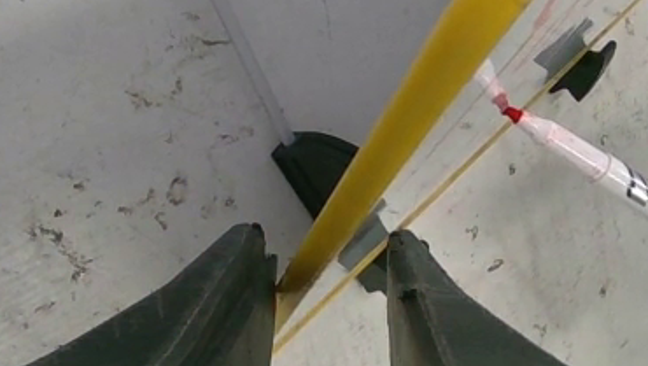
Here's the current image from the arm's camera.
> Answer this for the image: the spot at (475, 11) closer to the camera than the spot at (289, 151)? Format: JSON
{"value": true}
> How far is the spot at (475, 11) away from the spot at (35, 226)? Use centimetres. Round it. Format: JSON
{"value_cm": 17}
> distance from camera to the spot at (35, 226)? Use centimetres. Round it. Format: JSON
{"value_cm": 22}
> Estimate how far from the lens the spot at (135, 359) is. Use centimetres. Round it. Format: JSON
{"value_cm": 8}
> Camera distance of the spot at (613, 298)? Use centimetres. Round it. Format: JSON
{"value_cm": 42}
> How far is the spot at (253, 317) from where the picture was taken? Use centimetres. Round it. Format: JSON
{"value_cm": 12}
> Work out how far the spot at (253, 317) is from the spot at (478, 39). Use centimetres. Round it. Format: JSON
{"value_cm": 6}
